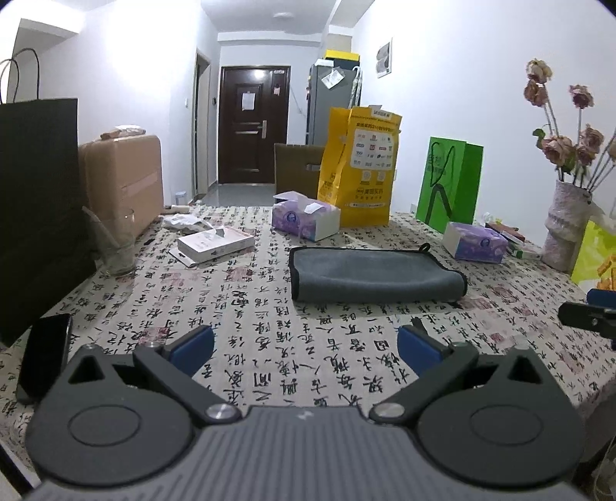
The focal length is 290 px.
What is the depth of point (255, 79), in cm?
403.2
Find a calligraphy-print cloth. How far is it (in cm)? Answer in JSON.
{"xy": [281, 352], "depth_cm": 31.3}
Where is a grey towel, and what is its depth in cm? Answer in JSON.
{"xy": [323, 273], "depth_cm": 44.0}
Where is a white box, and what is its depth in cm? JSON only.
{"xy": [204, 246], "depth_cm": 51.0}
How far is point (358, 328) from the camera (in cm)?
35.8
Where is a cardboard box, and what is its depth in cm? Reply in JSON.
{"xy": [313, 220], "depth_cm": 59.9}
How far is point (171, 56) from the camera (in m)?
2.086
